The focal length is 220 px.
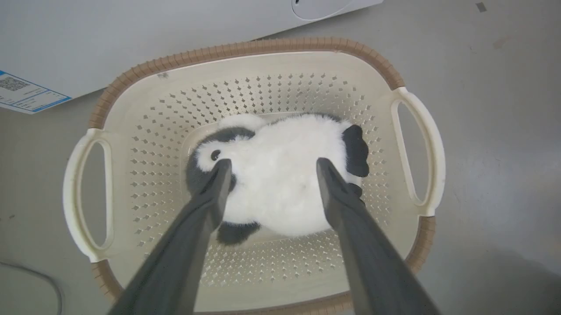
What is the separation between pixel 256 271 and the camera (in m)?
0.24

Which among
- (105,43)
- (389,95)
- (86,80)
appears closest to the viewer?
(389,95)

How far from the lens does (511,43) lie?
37.4 cm

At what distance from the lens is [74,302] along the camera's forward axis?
1.036ft

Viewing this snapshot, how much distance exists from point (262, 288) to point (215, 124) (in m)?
0.23

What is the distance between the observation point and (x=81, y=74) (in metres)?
0.28

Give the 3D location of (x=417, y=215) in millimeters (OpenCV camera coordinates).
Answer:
(122, 55, 184)

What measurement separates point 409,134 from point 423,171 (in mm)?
63

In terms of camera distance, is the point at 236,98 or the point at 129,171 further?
the point at 236,98

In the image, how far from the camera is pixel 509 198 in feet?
1.09

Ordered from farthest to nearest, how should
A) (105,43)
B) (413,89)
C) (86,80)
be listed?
(413,89), (86,80), (105,43)

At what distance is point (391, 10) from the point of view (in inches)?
14.95

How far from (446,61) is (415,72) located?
6.6 centimetres

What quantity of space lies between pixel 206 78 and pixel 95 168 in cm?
26.9

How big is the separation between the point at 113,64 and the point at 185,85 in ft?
0.48

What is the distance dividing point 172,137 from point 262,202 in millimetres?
175

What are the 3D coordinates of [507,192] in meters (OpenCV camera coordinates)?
(0.378, 0.067, 0.332)

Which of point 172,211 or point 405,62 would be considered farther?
point 405,62

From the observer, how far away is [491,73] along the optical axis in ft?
1.20

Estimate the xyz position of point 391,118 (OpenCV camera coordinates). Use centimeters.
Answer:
(11.1, -3.3, 20.9)

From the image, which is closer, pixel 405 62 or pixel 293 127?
pixel 293 127

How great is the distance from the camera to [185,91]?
24.5cm

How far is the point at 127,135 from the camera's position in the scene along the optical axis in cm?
23.0
